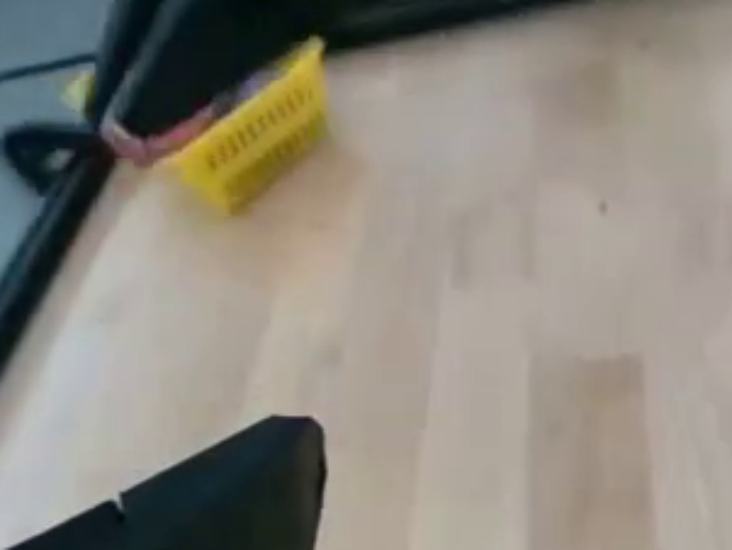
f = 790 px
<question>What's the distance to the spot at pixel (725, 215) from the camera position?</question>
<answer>Approximately 341 millimetres.</answer>
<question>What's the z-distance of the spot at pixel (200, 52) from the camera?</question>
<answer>Approximately 242 millimetres.</answer>
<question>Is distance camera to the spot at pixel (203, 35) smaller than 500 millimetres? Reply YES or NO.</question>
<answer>YES.</answer>
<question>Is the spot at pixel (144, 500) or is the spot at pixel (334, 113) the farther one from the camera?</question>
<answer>The spot at pixel (334, 113).</answer>
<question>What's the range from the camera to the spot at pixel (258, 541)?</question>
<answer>Approximately 86 millimetres.</answer>
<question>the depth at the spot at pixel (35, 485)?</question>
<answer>Approximately 408 millimetres.</answer>
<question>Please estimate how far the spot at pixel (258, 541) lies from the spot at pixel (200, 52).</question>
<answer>Approximately 185 millimetres.</answer>
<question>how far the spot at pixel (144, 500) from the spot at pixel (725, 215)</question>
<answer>Approximately 325 millimetres.</answer>
